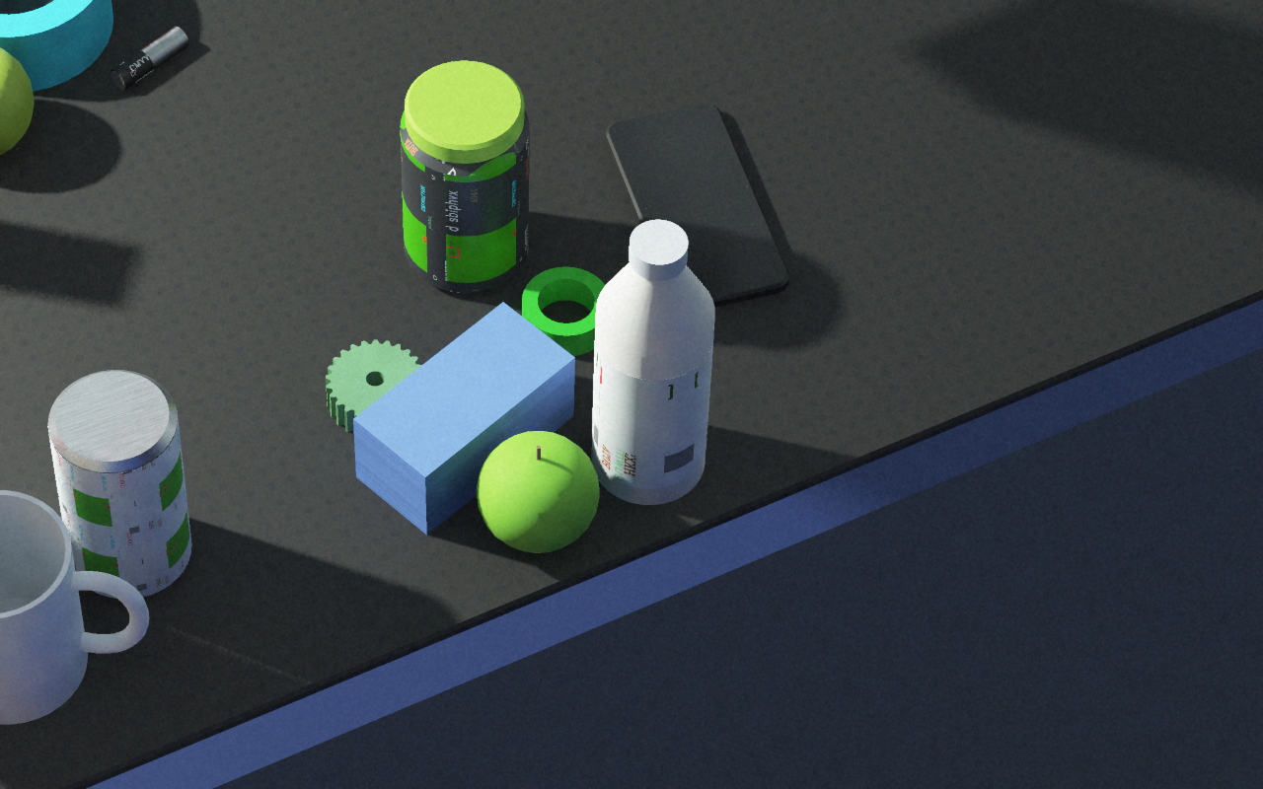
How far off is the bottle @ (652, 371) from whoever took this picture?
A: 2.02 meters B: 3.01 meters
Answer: A
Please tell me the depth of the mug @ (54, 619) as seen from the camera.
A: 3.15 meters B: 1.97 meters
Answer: B
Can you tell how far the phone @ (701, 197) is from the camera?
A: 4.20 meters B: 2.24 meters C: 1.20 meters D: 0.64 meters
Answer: B
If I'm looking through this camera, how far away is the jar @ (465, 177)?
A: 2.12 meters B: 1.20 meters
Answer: A
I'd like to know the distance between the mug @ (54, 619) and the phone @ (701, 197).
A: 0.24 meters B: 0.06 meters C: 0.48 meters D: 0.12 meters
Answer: C
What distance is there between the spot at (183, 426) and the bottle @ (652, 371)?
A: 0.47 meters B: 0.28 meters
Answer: B
